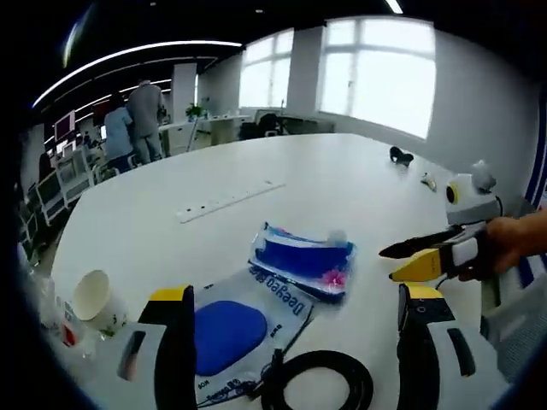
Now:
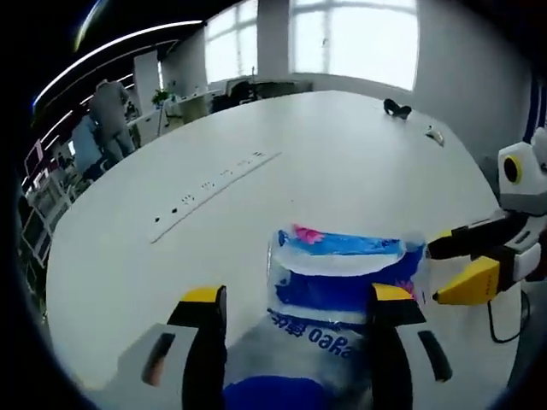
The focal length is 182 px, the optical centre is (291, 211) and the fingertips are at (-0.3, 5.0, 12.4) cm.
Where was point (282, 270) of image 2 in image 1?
[262, 240]
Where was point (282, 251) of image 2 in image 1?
[264, 231]
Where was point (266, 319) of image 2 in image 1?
[246, 269]
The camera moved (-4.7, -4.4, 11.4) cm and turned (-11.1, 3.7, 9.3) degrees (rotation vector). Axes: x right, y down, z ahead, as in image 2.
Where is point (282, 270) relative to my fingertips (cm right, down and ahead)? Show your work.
Match in image 1: (262, 240)
Lens distortion: small
Corrected for the turn = (262, 240) rotated by (11.1, -3.7, -9.3) degrees = (253, 210)
Shift in y = 210 - 270 = -60 px
Pixels from centre = 210 - 211 = -1 px
Depth = (focal length * move down - pixels from centre * move ahead) / shift = (182 * (-4.4) - (-1) * 11.4) / (-60) = (-800.8 - (-11.4)) / (-60) = -789.4 / (-60) = 13.2 cm
Right of the camera ≈ -0.6 cm
Down from the camera ≈ 4.5 cm
From the fingertips = (right, down, depth) - fingertips = (-0.6, 4.5, 13.2) - (-0.3, 5.0, 12.4) = (-0.3, -0.5, 0.8) cm
Would closing now pinch that exact spot? maybe
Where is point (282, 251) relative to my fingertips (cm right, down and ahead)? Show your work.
Match in image 1: (264, 231)
Lens distortion: small
Corrected for the turn = (264, 231) rotated by (11.1, -3.7, -9.3) degrees = (253, 201)
Shift in y = 201 - 251 = -50 px
Pixels from centre = 201 - 211 = -10 px
Depth = (focal length * move down - pixels from centre * move ahead) / shift = (182 * (-4.4) - (-10) * 11.4) / (-50) = (-800.8 - (-114)) / (-50) = -686.8 / (-50) = 13.7 cm
Right of the camera = (x - centre x) * depth / focal length = (282 - 291) * 13.7 / 182 = -0.7 cm
Down from the camera = (y - centre y) * depth / focal length = (251 - 211) * 13.7 / 182 = 3.0 cm
From the fingertips = (right, down, depth) - fingertips = (-0.7, 3.0, 13.7) - (-0.3, 5.0, 12.4) = (-0.4, -2.0, 1.3) cm
Would closing now pinch that exact spot? no
